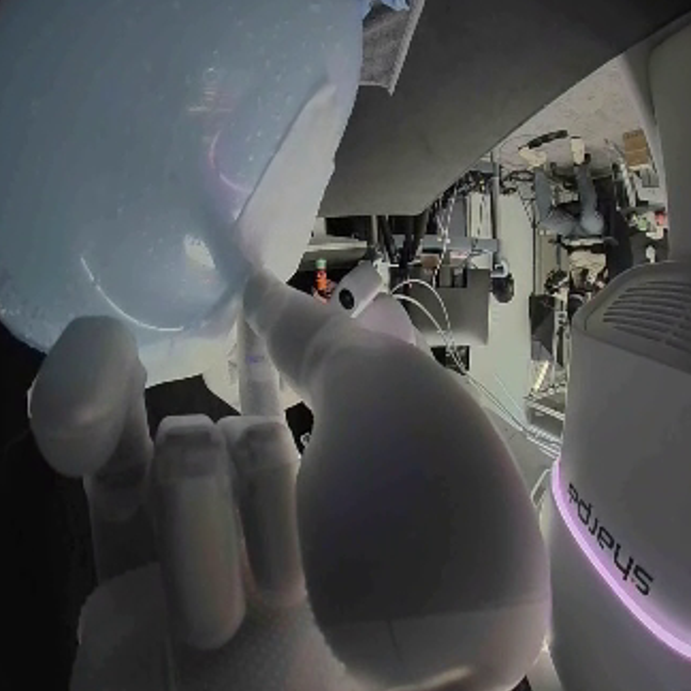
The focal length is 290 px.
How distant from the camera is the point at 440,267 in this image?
142.4cm

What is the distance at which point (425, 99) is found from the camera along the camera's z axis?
25.3 centimetres

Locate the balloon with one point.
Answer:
[133,116]

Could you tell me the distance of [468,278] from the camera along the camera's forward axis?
1.430m

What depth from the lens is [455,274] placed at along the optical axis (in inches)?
56.55

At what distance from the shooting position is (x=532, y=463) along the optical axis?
1.476ft

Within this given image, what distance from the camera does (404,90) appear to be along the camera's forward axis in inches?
9.49

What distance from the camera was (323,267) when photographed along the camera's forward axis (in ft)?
6.778

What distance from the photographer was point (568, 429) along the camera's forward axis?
8.51 inches
